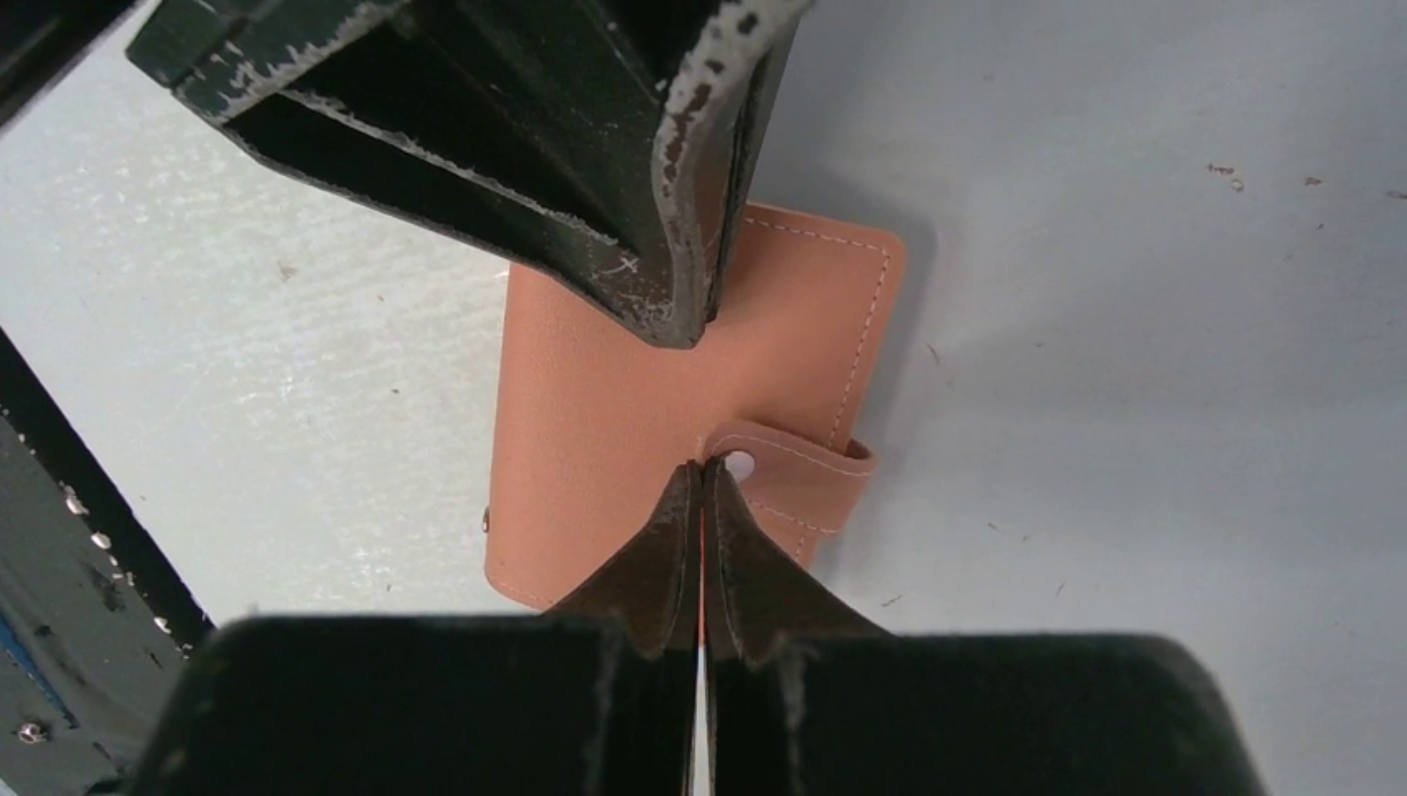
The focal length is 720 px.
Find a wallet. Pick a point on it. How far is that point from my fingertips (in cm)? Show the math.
Where the fingertips would meet: pixel (702, 479), depth ≈ 14.9 cm
Wallet: pixel (623, 407), depth ≈ 15.5 cm
Ahead = object depth - fingertip depth = 15.5 - 14.9 = 0.6 cm
Right of the fingertips ≈ -1.7 cm
Down from the fingertips ≈ -1.5 cm
Distance = sqrt(ahead^2 + right^2 + down^2) = sqrt(0.6^2 + (-1.7)^2 + (-1.5)^2) = 2.3 cm
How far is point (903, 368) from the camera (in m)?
0.157
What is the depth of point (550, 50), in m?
0.072
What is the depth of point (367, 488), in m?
0.192
